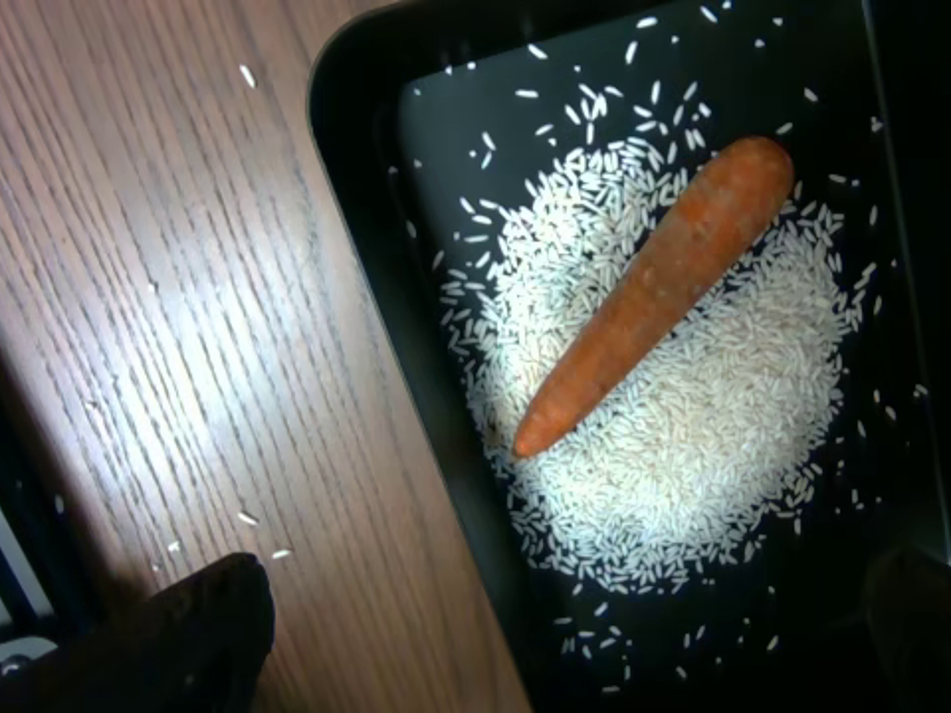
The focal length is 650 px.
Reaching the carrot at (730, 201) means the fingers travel 5.0 cm right, 2.9 cm up and 12.5 cm forward.
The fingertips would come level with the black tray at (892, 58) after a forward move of 16.0 cm.
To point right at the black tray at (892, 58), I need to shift 10.7 cm right and 6.8 cm up.
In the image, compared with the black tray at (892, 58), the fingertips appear lower.
